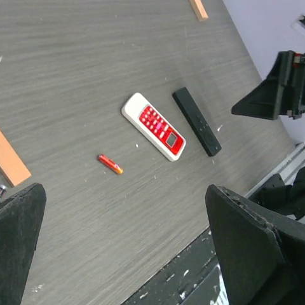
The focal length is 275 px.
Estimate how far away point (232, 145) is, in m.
0.617
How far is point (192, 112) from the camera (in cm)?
55.3
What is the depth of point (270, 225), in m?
0.083
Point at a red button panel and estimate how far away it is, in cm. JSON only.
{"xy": [155, 126], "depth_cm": 48.0}
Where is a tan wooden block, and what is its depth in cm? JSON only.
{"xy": [3, 155], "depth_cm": 33.4}
